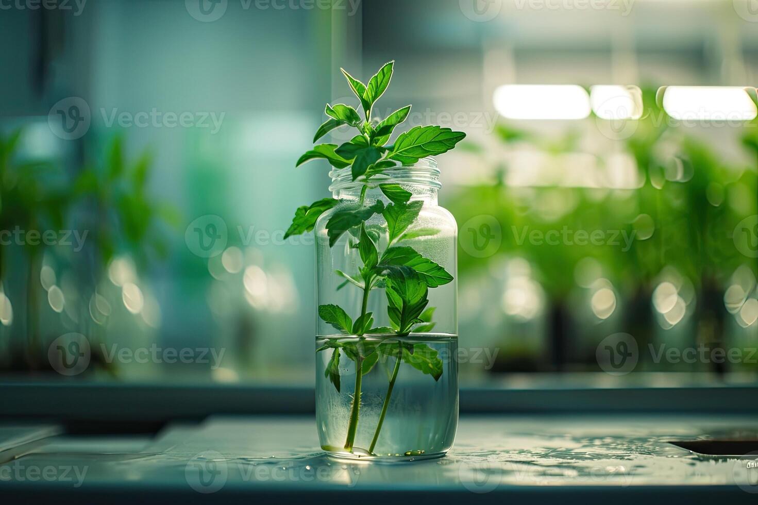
grip width for the glass jar (centimetres) = 8
depth at the glass jar (centimetres) = 54
the green plant at [388, 262] size along longest axis (centimetres) = 20
the jar mouth maximum length (centimetres) = 6
depth of the plant stem at [358, 377] (centimetres) = 54
the glass jar size along longest axis (centimetres) = 16
